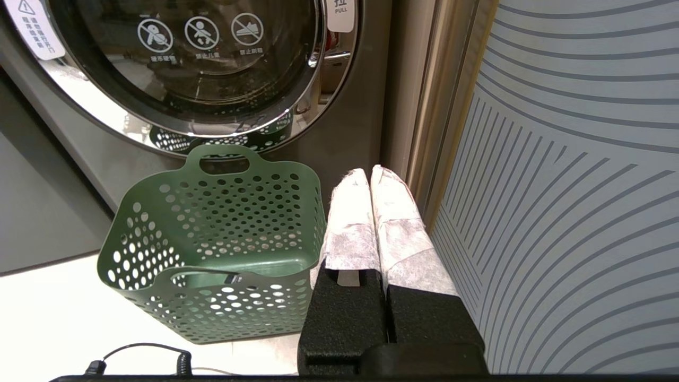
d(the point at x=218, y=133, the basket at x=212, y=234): 27.2 centimetres
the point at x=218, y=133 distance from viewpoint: 67.3 centimetres
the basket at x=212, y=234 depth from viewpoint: 82.3 centimetres
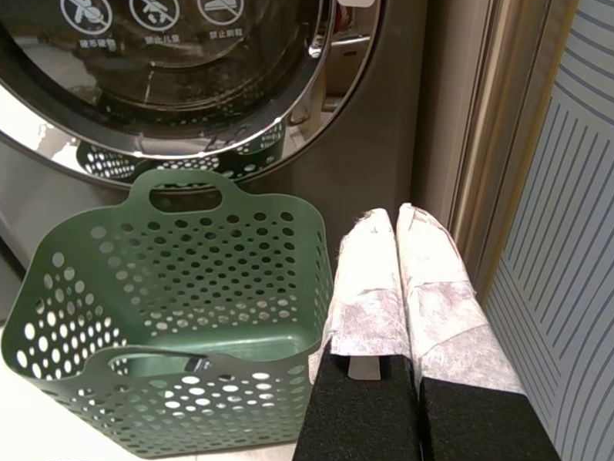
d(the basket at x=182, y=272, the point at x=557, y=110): 62.4 centimetres
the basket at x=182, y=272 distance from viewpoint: 80.8 centimetres
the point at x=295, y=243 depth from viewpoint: 76.9 centimetres
